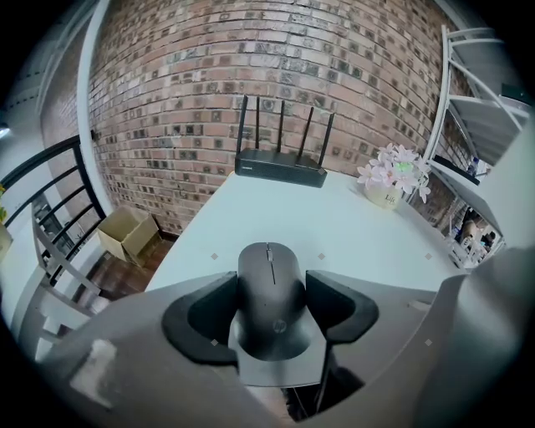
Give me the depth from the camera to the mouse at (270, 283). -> 0.101 m
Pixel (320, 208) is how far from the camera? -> 0.254 m
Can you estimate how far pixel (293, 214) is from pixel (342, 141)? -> 0.488 m
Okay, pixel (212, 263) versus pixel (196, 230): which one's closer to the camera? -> pixel (212, 263)
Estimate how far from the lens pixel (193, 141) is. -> 0.505 m
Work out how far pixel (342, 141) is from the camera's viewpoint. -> 0.475 m
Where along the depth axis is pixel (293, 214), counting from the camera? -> 0.221 m
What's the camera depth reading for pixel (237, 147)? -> 0.379 m
